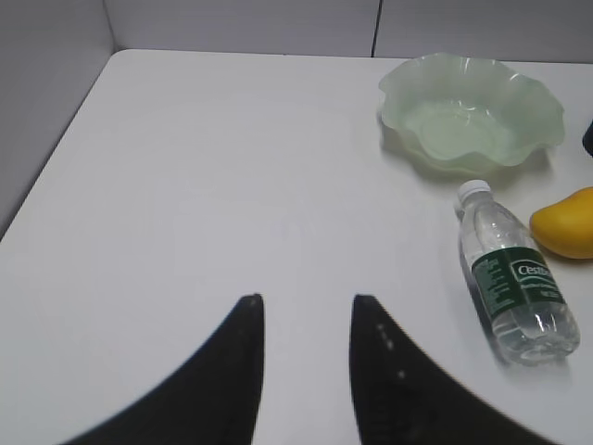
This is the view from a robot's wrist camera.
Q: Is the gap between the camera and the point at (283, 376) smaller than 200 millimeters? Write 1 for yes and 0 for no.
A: 0
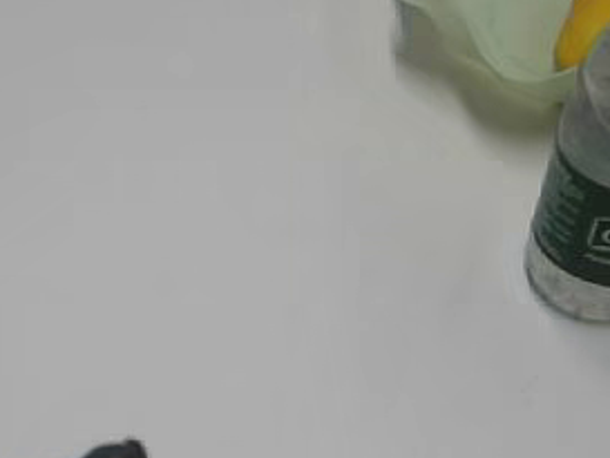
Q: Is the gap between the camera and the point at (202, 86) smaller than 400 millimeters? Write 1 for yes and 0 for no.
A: 0
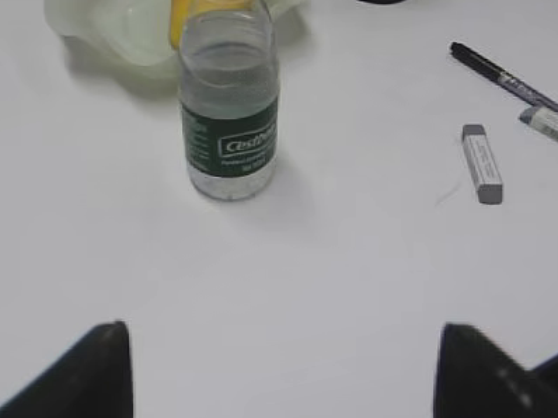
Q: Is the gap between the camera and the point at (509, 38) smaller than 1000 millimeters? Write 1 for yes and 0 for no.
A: 1
